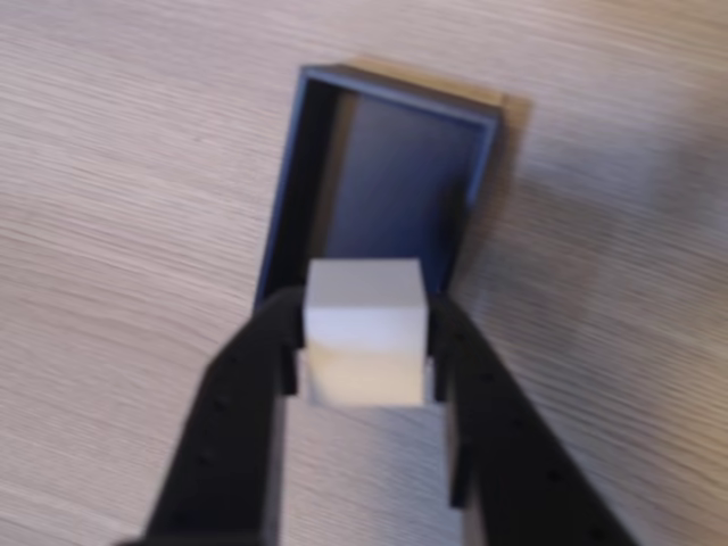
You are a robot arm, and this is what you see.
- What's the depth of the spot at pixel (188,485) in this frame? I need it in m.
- Roughly 0.068 meters
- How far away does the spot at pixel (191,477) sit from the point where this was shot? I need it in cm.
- Roughly 6.9 centimeters
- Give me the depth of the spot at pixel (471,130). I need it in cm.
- Roughly 13.3 centimeters
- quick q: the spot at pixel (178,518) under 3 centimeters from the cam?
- No
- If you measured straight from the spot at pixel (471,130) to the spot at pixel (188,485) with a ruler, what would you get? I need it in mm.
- Roughly 109 millimeters
